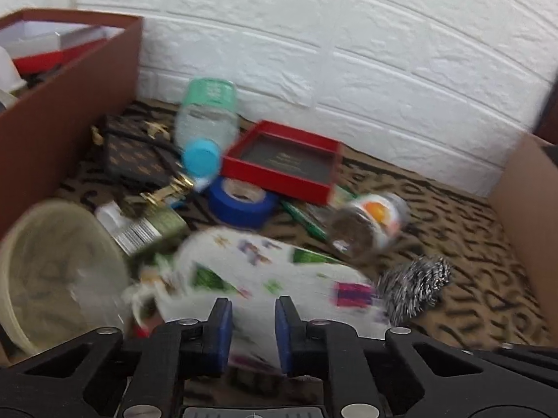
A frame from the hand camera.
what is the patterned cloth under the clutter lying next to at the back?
it's next to a white brick-patterned wall.
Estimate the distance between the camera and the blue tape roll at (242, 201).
30.2 cm
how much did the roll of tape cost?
can't tell from the photo
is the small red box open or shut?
it's open, with no lid on top.
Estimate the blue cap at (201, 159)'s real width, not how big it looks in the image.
3.2 cm
